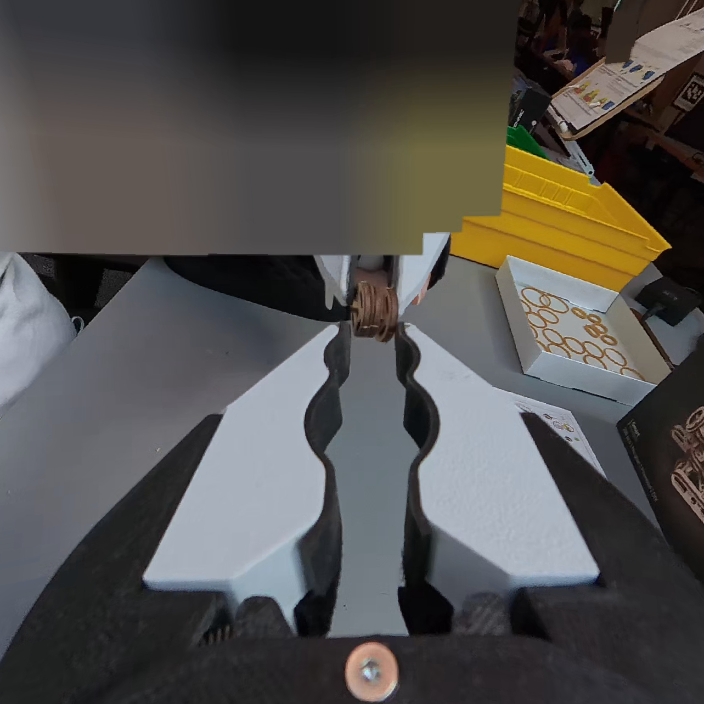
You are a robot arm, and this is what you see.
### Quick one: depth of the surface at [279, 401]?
About 99 millimetres from the camera.

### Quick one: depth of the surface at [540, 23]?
About 4976 millimetres from the camera.

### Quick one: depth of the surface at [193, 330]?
About 347 millimetres from the camera.

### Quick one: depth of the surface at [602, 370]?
About 415 millimetres from the camera.

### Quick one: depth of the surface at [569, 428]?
About 383 millimetres from the camera.

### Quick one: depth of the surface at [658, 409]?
About 366 millimetres from the camera.

